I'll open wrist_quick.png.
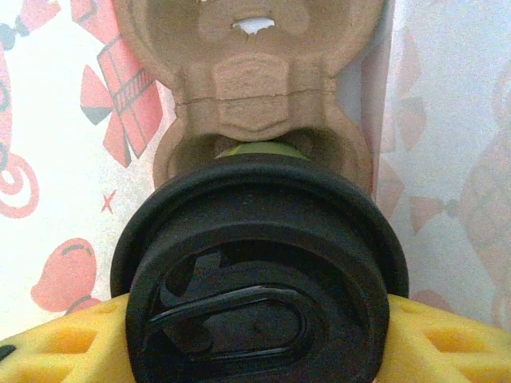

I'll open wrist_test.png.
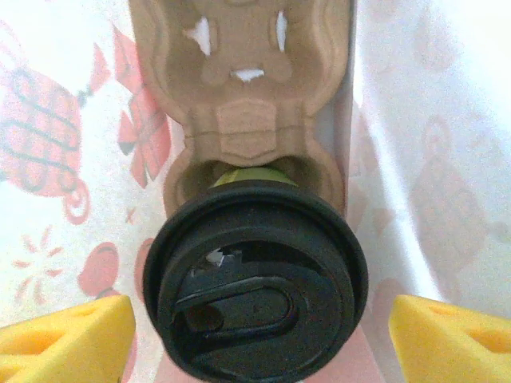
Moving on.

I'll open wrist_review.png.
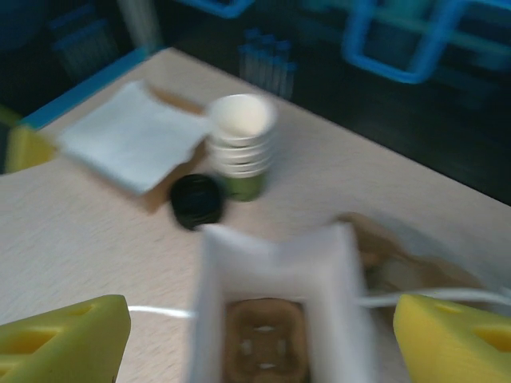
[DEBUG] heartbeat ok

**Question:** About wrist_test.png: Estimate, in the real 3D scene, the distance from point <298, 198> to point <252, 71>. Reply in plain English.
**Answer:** I'd say 11.9 cm.

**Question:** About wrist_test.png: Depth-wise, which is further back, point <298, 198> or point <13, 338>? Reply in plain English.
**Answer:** Point <298, 198> is further away.

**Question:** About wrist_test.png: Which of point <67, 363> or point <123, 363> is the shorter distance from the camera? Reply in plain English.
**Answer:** Pretty sure it's point <67, 363>.

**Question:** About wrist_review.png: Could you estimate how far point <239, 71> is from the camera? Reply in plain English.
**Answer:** I'd say 72.4 cm.

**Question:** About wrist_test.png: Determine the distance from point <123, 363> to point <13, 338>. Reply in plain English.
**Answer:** It's about 3.0 cm.

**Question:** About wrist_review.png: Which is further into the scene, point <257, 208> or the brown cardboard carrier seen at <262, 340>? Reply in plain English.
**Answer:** Point <257, 208> is further.

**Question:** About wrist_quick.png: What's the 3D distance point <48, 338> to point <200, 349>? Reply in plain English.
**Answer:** It's about 3.7 cm.

